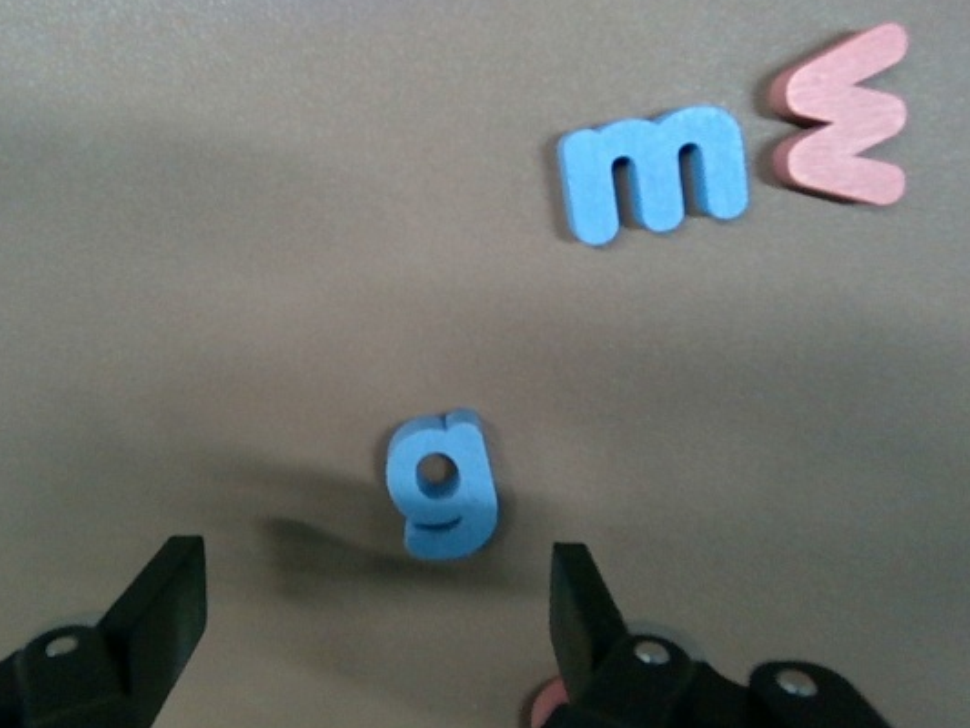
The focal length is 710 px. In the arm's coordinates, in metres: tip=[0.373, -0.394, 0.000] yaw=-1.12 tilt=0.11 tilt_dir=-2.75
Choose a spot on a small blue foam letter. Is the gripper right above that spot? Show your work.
Small blue foam letter: at (450, 515)
Spot straight below the gripper: (380, 568)
Offset right in the picture ≈ 0.017 m
Offset up in the picture ≈ 0.017 m
Picture right, in the arm's axes = (cos(yaw), sin(yaw)) = (cos(-1.12), sin(-1.12)) = (0.436, -0.900)
Picture up, in the arm's axes = (-sin(yaw), cos(yaw)) = (0.900, 0.436)
Move = offset right * picture right + offset up * picture up = 0.017 * (0.436, -0.900) + 0.017 * (0.900, 0.436) = (0.023, -0.008) m
Goal = tip + move = (0.373, -0.394) + (0.023, -0.008) = (0.396, -0.402) m
Distance to move = sqrt(0.023^2 + (-0.008)^2) = 0.024 m
Lined up (within 0.02 m)? 0.024 >= 0.02, so no
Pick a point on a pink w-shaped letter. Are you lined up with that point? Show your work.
Pink w-shaped letter: at (819, 91)
Spot straight below the gripper: (380, 568)
Offset right in the picture ≈ 0.093 m
Offset up in the picture ≈ 0.109 m
Picture right, in the arm's axes = (cos(yaw), sin(yaw)) = (cos(-1.12), sin(-1.12)) = (0.436, -0.900)
Picture up, in the arm's axes = (-sin(yaw), cos(yaw)) = (0.900, 0.436)
Move = offset right * picture right + offset up * picture up = 0.093 * (0.436, -0.900) + 0.109 * (0.900, 0.436) = (0.139, -0.036) m
Goal = tip + move = (0.373, -0.394) + (0.139, -0.036) = (0.512, -0.430) m
Distance to move = sqrt(0.139^2 + (-0.036)^2) = 0.144 m
Lined up (within 0.02 m)? 0.144 >= 0.02, so no
